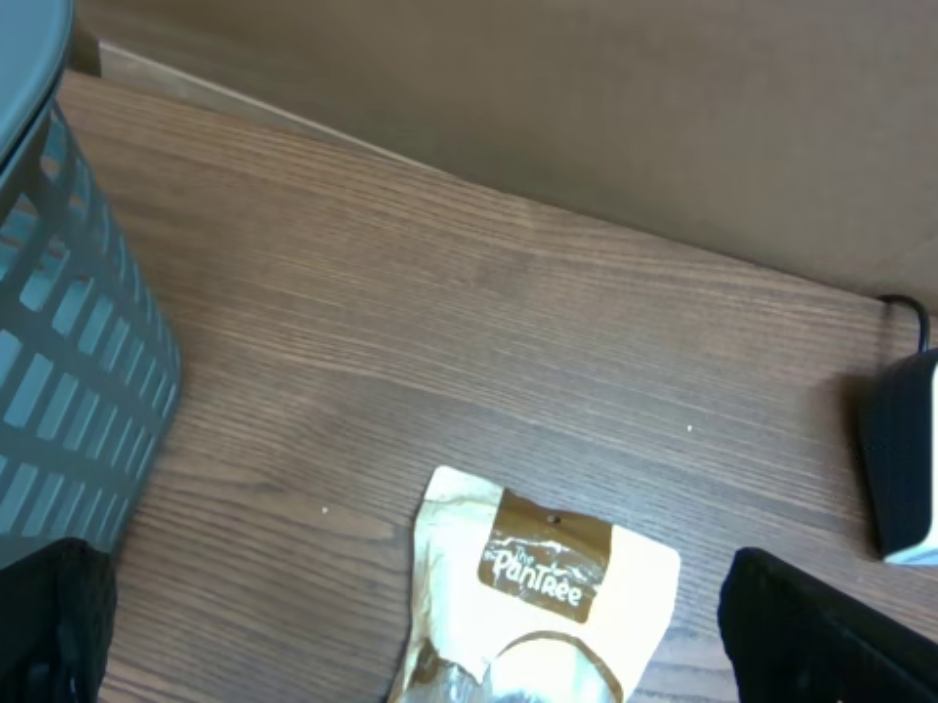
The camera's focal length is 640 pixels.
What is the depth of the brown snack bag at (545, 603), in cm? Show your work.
True size ~ 14.9 cm
Edges: (413, 583), (670, 622)
Size in the image = sqrt((670 - 413)**2 + (622 - 583)**2) = 260 px
Distance = focal length * true size / size in the image = 640 * 14.9 / 260 = 36.7 cm
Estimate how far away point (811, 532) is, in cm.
39.2
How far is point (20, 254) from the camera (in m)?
0.192
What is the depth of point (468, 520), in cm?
37.2
